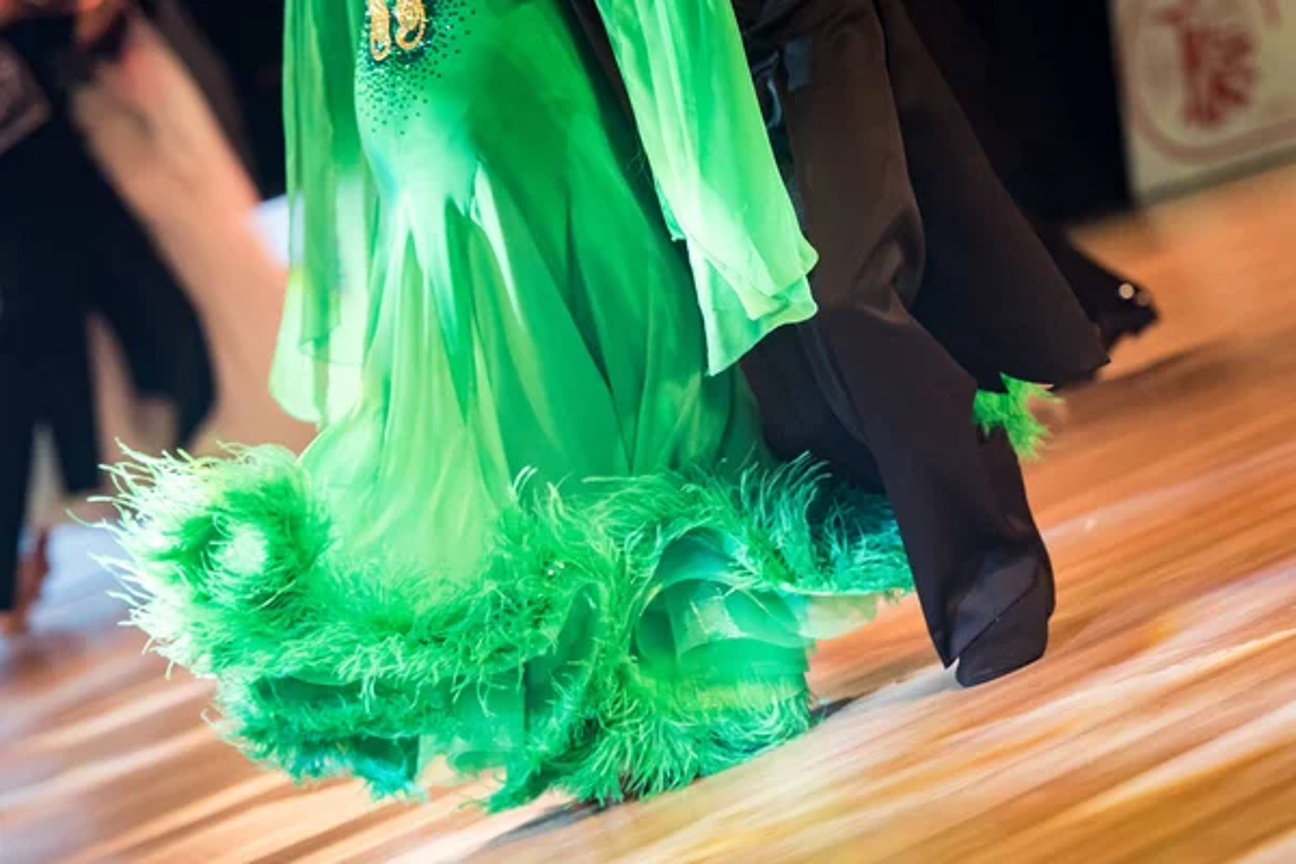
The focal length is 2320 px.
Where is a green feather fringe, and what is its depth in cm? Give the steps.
Location: (521, 633)
Endpoints: (132, 621), (910, 582)
Apparent size = √((910 − 132)² + (621 − 582)²) = 779 px
Actual size ≈ 86.5 cm
Distance from the camera = focal length × actual size ÷ apparent size = 2320 × 86.5 ÷ 779 = 257.6 cm
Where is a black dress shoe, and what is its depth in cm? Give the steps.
Location: (1009, 640)
Endpoints: (964, 685), (1050, 592)
Apparent size = √((1050 − 964)² + (685 − 592)²) = 127 px
Actual size ≈ 14.1 cm
Distance from the camera = focal length × actual size ÷ apparent size = 2320 × 14.1 ÷ 127 = 257.6 cm
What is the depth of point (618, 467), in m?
2.701
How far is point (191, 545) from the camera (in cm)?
248.5
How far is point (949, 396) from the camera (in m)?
2.585
